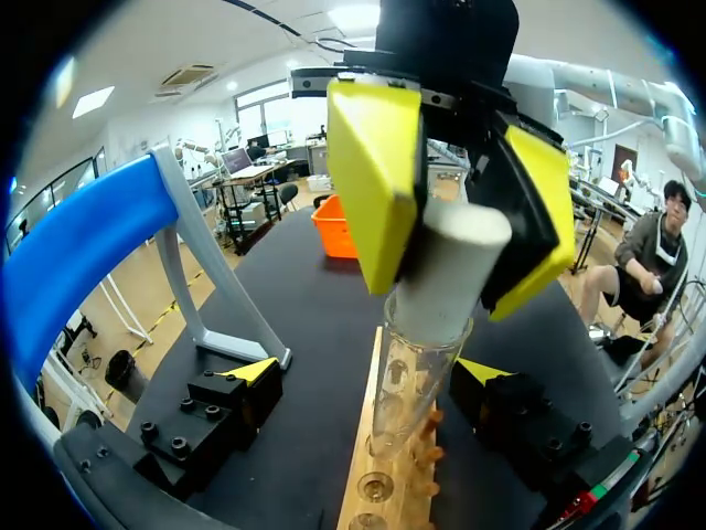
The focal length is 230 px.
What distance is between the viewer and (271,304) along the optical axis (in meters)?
0.36

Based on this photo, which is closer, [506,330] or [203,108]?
[506,330]

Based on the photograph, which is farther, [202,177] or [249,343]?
[202,177]

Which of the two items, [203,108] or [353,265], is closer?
[353,265]

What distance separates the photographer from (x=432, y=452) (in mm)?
124

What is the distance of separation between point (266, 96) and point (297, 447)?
6410 mm

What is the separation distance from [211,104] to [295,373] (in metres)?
6.42

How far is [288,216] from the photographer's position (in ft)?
2.17

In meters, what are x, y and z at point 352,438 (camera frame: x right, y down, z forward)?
(-0.012, 0.162, 0.192)

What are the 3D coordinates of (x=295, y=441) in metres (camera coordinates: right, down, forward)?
(-0.071, 0.168, 0.188)

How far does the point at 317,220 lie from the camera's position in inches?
15.88

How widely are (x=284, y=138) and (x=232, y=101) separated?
221.6 cm

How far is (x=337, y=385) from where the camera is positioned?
0.24 meters

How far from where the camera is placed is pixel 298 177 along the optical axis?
14.921 feet

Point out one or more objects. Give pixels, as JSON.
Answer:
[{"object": "white stopper", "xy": [452, 258]}, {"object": "test tube", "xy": [404, 374]}]

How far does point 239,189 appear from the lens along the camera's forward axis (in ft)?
7.83

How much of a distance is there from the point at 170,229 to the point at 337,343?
24.3cm

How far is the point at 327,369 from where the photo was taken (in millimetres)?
263
